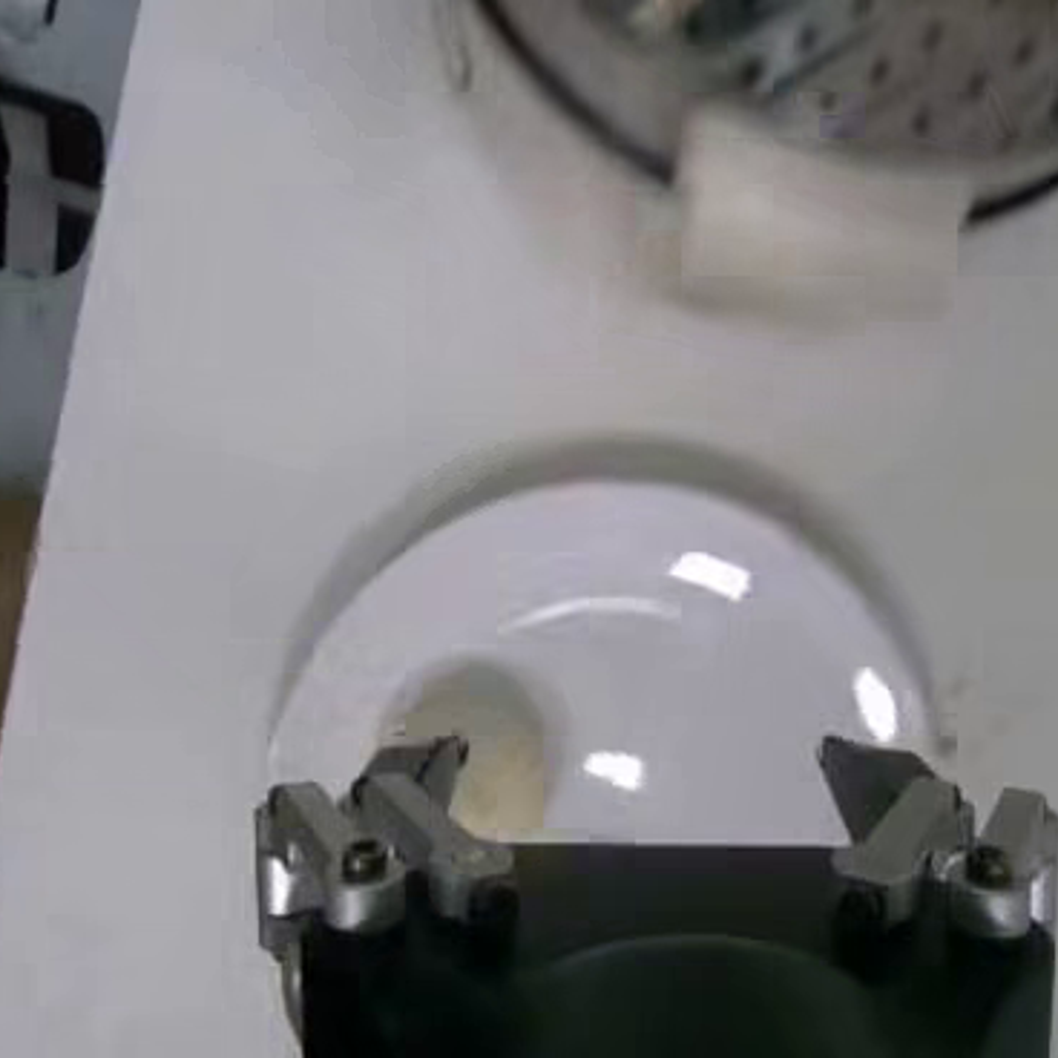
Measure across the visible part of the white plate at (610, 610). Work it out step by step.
Actual size ≈ 27.5 cm
Opposite edges: (318, 649), (913, 673)
Size in the image = √((913 - 318)² + (673 - 649)²) = 595 px
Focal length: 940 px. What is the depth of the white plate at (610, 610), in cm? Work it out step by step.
Distance from the camera = focal length · actual size / size in the image = 940 · 27.5 / 595 = 43.4 cm
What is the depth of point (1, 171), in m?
0.846
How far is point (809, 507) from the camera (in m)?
0.460
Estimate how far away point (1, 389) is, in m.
0.881
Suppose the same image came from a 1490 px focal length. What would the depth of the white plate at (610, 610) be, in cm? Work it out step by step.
Distance from the camera = focal length · actual size / size in the image = 1490 · 27.5 / 595 = 68.9 cm
